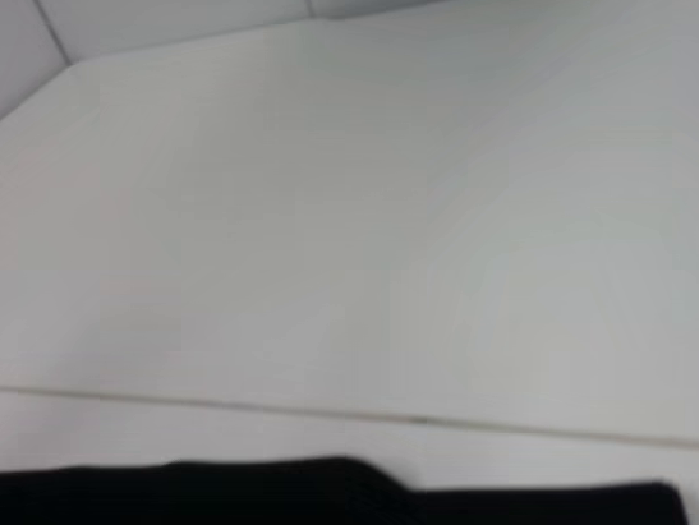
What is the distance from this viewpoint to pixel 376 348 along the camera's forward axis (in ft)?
1.43

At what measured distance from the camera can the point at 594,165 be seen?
1.675 ft

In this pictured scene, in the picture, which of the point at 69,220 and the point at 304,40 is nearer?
the point at 69,220

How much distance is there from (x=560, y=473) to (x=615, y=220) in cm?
18.2

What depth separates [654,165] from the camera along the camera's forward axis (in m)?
0.49

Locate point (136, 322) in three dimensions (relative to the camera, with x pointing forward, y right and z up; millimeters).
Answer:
(528, -145, -41)

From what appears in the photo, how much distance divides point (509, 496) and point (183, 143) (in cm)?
51.9

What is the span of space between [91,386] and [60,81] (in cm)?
66.6

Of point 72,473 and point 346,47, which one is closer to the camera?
point 72,473

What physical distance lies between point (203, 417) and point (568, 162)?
0.29m

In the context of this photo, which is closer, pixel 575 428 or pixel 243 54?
pixel 575 428

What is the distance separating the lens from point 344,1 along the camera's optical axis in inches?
34.58

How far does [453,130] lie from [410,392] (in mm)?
270

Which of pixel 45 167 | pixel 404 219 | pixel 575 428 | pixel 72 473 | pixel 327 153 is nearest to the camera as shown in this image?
pixel 575 428

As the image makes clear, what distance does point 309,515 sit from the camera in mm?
355

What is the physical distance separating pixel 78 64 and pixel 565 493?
3.086 ft

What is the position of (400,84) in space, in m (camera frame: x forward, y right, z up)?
(0.703, 0.047, 0.162)

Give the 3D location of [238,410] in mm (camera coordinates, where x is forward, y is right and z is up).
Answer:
(430, -61, -82)

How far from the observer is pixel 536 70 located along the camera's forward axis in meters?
0.64

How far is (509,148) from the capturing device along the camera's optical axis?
55.9 centimetres

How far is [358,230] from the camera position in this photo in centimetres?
53.5

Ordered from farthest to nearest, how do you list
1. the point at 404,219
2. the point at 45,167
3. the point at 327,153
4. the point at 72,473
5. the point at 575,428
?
the point at 45,167
the point at 327,153
the point at 404,219
the point at 72,473
the point at 575,428

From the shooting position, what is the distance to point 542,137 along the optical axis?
0.56m
